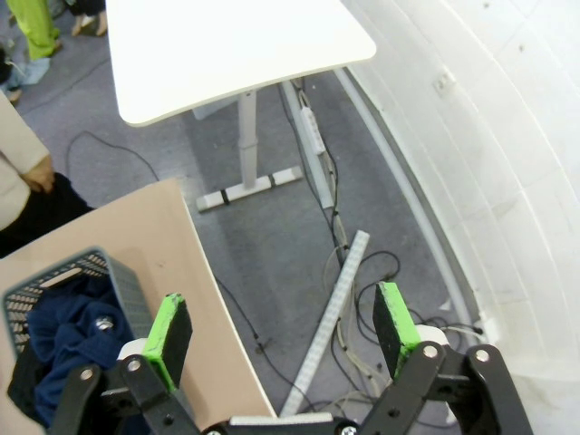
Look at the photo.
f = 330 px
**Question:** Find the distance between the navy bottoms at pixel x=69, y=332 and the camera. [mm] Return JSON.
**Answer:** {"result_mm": 348}

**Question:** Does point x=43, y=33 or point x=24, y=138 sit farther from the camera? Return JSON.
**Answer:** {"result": "point x=43, y=33"}

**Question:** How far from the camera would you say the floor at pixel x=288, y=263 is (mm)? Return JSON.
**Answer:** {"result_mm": 1459}

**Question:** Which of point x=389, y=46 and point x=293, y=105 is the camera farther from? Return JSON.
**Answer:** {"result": "point x=293, y=105"}

